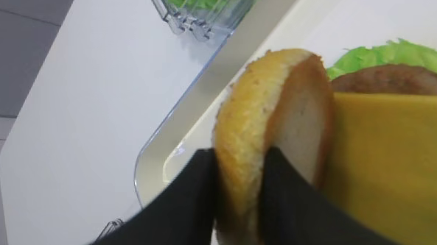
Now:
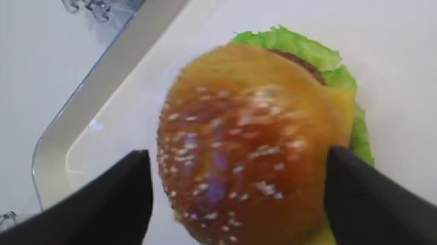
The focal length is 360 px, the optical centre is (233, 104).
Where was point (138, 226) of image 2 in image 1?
on the gripper
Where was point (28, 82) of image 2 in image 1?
[122, 98]
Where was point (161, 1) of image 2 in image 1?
[258, 18]
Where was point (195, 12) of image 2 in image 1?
[292, 27]
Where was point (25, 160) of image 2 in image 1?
[121, 171]
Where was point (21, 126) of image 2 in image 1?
[117, 139]
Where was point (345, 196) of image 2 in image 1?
on the gripper
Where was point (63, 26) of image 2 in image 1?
[154, 45]
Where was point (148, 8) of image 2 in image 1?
[245, 25]
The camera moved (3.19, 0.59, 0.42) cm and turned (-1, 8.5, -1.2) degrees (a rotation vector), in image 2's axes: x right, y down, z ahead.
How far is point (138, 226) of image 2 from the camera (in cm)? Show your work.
Same point in image 1: it moves with the camera, so can't triangulate
Estimated depth ≈ 10.9 cm
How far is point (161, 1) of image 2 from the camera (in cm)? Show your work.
Same point in image 1: (258, 18)
Lens distortion: small
Without the rotation = (258, 18) rotated by (1, -8.5, 1.2) degrees = (206, 11)
Shift in x = 206 − 161 = 45 px
Pixels from centre = 206 − 233 = -27 px
Depth = (focal length × move right − pixels from centre × move ahead) / shift = (360 × 3.19 − (-27) × 0.42) / 45 = (1148.4 − (-11.34)) / 45 = 1159.74 / 45 = 25.8 cm
